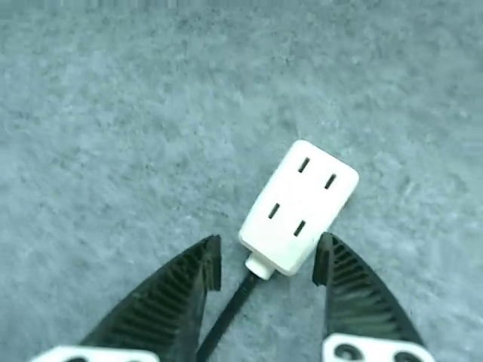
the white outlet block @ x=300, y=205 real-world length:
6 cm
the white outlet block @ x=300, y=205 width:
3 cm
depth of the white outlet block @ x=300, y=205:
13 cm
